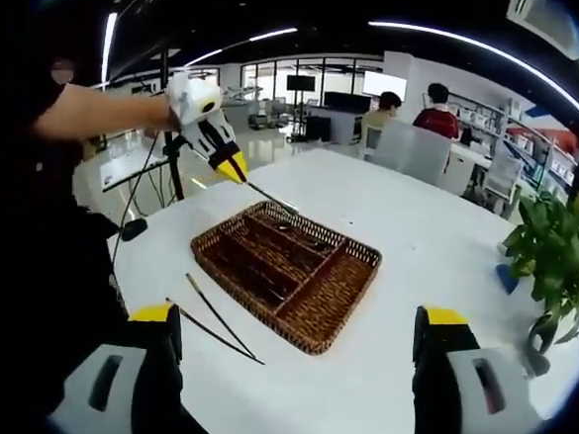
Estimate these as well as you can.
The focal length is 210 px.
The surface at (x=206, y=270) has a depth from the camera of 0.42 m.
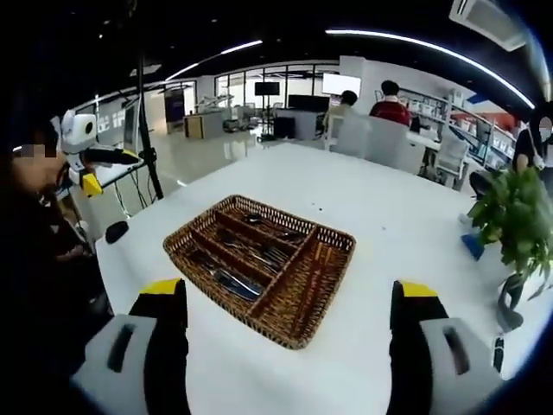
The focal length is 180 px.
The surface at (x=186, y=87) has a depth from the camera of 4.94 m.
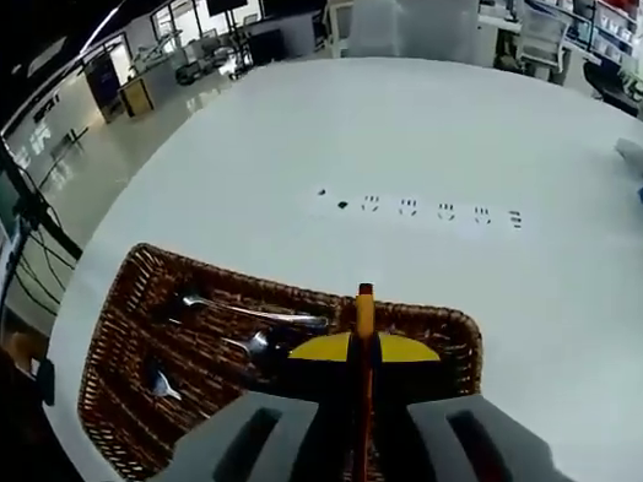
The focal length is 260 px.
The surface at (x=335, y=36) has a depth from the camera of 1.29 m.
